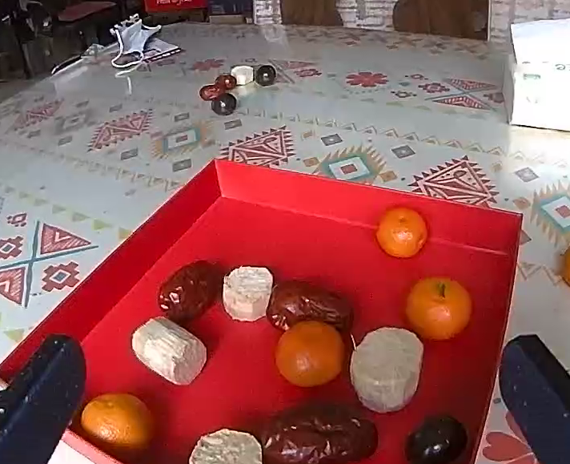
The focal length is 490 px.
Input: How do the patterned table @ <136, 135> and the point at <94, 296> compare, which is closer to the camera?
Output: point at <94, 296>
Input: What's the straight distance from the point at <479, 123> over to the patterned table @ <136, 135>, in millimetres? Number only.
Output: 363
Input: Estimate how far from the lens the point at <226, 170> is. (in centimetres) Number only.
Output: 37.6
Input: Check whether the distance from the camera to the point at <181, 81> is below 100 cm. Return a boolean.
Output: true
